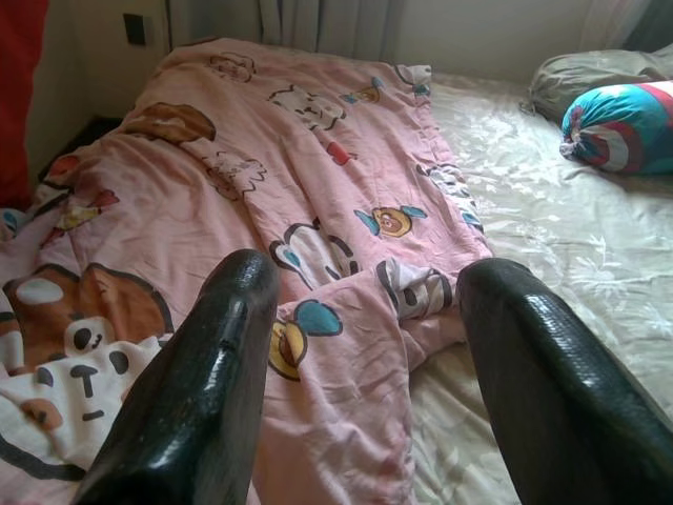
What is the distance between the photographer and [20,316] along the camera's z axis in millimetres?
423

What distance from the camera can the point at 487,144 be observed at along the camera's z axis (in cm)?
100.7

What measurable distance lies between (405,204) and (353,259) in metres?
0.205

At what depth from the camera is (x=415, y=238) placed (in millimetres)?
663

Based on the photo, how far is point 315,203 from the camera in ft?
2.170

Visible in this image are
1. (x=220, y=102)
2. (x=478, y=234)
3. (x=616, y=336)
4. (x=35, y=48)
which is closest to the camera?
(x=35, y=48)

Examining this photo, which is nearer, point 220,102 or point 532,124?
point 220,102

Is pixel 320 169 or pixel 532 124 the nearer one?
pixel 320 169

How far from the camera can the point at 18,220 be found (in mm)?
597

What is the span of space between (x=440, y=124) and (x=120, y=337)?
88.3 centimetres

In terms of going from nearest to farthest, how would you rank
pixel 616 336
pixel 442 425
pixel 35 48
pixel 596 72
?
pixel 442 425
pixel 35 48
pixel 616 336
pixel 596 72

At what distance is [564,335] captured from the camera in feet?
0.215

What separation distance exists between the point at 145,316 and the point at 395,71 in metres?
0.942

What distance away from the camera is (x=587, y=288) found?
2.165 feet

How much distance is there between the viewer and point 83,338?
418 mm

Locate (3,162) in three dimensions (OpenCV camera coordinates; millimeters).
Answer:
(-440, -118, 556)

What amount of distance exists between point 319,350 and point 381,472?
4.42 inches

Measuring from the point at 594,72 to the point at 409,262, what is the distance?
93.5cm

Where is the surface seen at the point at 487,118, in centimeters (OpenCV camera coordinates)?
(40.6, -36.1, 113.4)

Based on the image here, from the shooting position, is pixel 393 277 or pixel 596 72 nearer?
pixel 393 277

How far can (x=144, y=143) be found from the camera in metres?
0.712

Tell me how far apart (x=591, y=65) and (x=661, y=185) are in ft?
1.317

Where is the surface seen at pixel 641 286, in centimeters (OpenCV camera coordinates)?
(50.3, 5.7, 68.7)
